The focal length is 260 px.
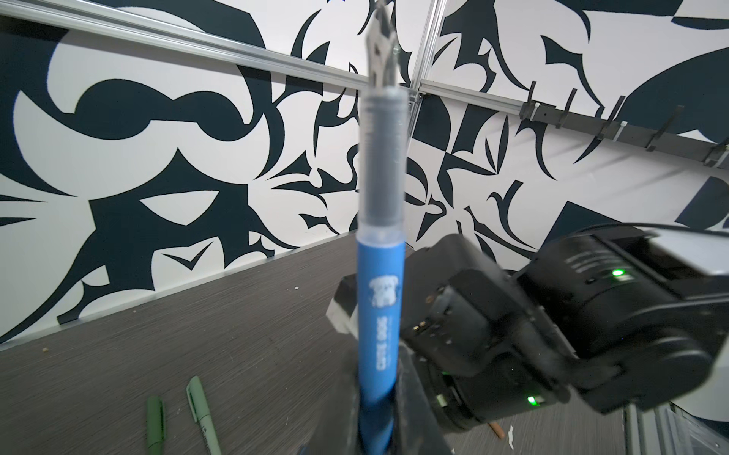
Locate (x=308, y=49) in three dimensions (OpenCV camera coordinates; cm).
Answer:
(-13.3, -31.6, 51.3)

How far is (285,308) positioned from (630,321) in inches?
19.91

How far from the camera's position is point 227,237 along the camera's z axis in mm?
556

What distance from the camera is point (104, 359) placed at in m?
0.363

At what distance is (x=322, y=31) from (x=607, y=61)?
1.873 ft

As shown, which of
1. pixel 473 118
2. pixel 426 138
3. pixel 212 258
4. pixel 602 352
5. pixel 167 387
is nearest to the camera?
pixel 602 352

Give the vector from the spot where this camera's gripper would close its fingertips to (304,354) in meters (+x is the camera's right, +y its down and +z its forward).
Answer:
(-0.119, 0.171, 0.345)

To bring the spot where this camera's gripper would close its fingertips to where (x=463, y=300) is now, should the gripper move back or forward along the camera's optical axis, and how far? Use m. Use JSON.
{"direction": "forward", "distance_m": 0.039}

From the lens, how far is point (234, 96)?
1.503ft

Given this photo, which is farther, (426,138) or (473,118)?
(426,138)

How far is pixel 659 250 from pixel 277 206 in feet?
2.025

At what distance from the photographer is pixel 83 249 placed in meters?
0.395

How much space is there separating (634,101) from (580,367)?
1.963ft

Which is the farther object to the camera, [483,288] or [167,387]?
[167,387]

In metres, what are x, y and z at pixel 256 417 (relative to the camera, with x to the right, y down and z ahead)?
(-0.161, 0.255, 0.347)

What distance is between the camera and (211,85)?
42.6 cm

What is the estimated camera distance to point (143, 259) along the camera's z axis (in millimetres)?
457

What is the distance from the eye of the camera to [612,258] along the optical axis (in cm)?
14.7

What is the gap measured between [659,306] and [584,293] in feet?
0.095

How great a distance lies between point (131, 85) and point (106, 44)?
4.6 centimetres

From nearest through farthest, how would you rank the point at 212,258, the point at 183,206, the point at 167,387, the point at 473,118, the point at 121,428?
the point at 121,428, the point at 167,387, the point at 183,206, the point at 212,258, the point at 473,118

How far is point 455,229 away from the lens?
78.2 cm

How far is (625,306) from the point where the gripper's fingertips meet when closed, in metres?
0.128

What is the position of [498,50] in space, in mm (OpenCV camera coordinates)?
(305, -383, 625)

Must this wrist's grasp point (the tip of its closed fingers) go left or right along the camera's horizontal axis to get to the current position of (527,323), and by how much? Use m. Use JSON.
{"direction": "right", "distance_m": 0.082}

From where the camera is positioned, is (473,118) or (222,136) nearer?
(222,136)

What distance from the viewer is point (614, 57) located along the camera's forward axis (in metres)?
0.495
